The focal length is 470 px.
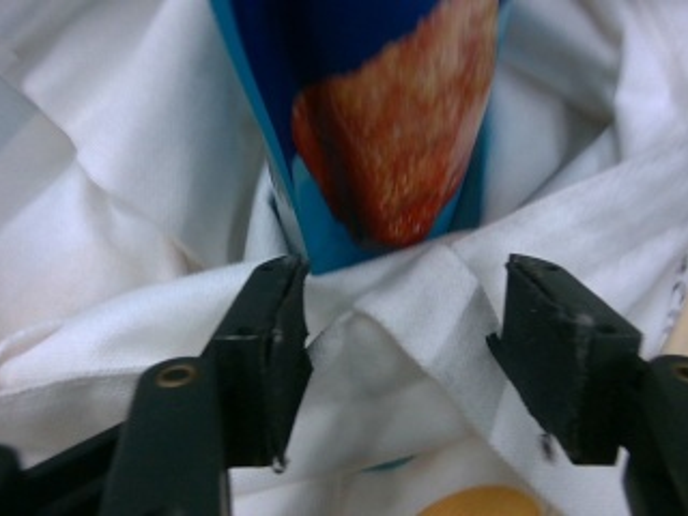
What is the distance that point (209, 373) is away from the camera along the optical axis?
0.065 meters

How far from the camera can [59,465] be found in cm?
6.2

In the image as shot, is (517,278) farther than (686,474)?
Yes

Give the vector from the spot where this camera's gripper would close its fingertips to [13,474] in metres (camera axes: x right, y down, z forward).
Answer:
(-0.054, 0.017, -0.058)

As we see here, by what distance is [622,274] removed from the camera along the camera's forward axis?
0.142 metres

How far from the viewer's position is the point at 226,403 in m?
0.072

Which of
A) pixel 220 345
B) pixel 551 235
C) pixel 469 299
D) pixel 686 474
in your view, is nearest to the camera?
pixel 686 474

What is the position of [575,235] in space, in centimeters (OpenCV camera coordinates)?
(6.8, -0.7, 13.3)

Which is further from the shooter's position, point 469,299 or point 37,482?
point 469,299

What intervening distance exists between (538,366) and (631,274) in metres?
0.085

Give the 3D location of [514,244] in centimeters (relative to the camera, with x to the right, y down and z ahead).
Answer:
(4.8, -0.4, 12.8)

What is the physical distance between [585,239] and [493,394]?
60mm

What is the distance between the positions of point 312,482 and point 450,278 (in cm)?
7.6

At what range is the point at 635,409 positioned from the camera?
0.210ft

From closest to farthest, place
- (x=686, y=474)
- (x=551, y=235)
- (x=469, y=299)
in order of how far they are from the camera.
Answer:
(x=686, y=474) < (x=469, y=299) < (x=551, y=235)

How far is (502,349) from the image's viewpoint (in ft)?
0.324

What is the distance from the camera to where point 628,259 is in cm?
14.5

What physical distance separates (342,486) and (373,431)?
3.1 cm

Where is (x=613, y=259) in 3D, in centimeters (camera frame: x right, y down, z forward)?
(8.6, 0.0, 14.3)

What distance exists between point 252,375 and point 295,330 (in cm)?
1.8

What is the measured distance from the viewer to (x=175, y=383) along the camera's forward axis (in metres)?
0.064

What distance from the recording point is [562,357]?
7.3 centimetres

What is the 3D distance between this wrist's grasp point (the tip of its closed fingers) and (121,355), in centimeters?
8.4

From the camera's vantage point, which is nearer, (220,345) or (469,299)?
(220,345)

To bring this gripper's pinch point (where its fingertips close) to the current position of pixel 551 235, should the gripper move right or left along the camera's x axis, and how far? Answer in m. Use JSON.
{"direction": "right", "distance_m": 0.044}

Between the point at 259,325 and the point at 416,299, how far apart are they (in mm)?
44
